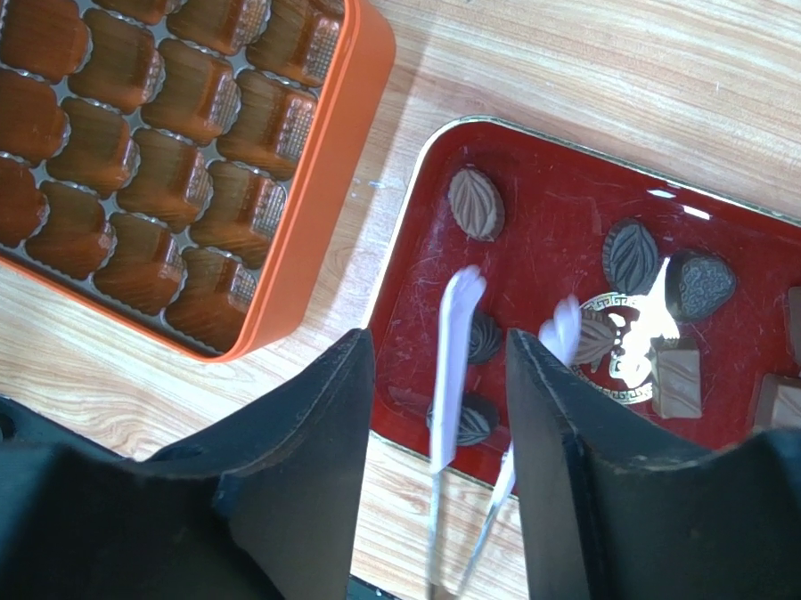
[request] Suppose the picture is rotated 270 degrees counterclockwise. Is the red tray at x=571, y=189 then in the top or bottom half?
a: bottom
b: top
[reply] a
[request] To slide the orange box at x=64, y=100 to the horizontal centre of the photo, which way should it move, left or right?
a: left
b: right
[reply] b
